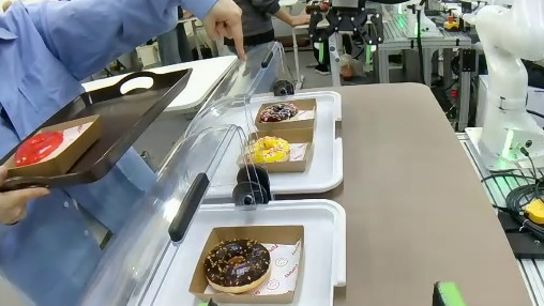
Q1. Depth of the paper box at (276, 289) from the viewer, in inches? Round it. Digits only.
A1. 20

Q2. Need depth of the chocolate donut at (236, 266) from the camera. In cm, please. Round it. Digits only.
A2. 51

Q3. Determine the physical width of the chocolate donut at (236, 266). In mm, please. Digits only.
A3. 88

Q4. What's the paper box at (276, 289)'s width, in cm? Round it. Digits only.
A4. 15

